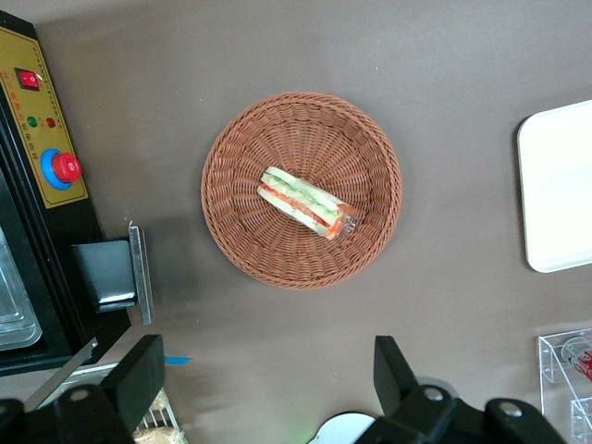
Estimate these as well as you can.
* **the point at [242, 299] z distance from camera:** 63 centimeters
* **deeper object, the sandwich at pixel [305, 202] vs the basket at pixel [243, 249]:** The basket
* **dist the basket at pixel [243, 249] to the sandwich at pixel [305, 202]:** 14 centimeters
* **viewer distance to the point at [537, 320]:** 64 centimeters
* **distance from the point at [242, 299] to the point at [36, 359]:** 30 centimeters
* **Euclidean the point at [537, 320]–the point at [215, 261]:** 58 centimeters
